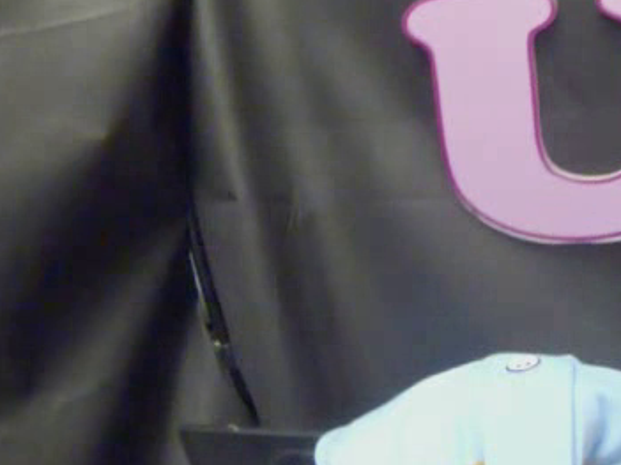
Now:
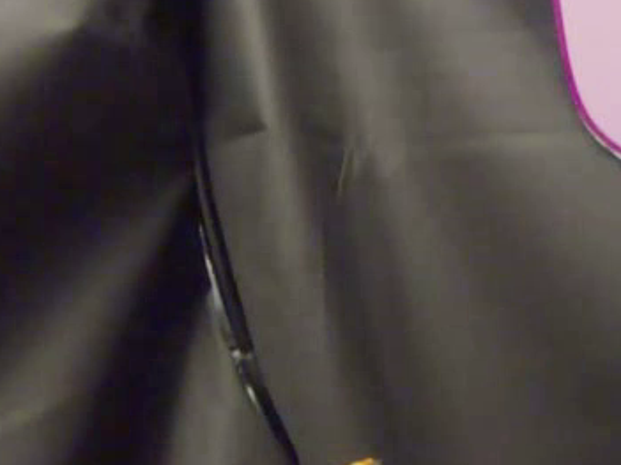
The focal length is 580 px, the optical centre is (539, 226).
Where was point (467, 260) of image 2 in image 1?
[377, 287]
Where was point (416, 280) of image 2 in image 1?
[343, 299]
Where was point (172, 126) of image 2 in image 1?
[172, 191]
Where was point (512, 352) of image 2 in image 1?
[408, 350]
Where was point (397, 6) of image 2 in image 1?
[328, 106]
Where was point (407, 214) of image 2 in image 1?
[336, 254]
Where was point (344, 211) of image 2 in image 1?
[293, 250]
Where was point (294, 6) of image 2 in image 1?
[255, 101]
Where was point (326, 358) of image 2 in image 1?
[281, 351]
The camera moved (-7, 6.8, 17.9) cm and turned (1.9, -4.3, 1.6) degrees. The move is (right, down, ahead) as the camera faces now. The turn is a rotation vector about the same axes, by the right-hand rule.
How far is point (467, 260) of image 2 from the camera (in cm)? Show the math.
Same point in image 1: (377, 287)
Lens distortion: too large to triangulate
Depth by eye ≈ 41.6 cm
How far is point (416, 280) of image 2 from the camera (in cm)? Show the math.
Same point in image 1: (343, 299)
Lens distortion: too large to triangulate
Depth by eye ≈ 42.2 cm
